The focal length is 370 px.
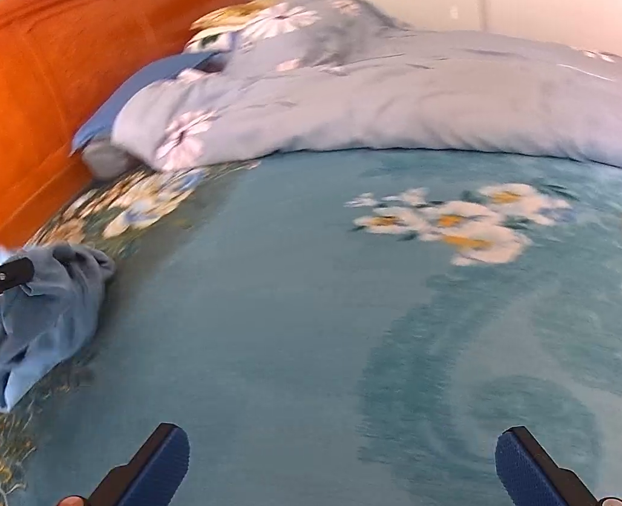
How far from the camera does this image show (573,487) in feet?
0.19

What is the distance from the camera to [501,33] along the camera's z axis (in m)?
1.31

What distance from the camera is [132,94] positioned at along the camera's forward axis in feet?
2.34

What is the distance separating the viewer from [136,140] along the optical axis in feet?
2.14

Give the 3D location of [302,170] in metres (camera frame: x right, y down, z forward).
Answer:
(-0.012, -0.114, 0.506)

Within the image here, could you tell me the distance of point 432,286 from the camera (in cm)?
28.5

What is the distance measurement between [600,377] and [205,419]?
0.890 ft

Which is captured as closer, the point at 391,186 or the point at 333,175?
the point at 391,186

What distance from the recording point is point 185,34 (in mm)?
1032

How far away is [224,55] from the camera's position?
3.042ft

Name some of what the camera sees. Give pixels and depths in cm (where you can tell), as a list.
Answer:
- garment (31,316): 24.1 cm
- headboard (0,91)
- bedspread (333,346): 26.0 cm
- quilt (454,91): 49.4 cm

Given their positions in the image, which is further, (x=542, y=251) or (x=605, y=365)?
(x=542, y=251)

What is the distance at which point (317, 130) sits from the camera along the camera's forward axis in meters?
0.53

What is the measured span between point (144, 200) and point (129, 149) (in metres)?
0.17

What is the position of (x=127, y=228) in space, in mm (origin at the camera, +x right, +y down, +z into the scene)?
(-284, -48, 530)

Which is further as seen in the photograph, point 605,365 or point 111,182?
point 111,182

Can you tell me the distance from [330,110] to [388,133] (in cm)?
10.1

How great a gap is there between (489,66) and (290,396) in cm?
66.6
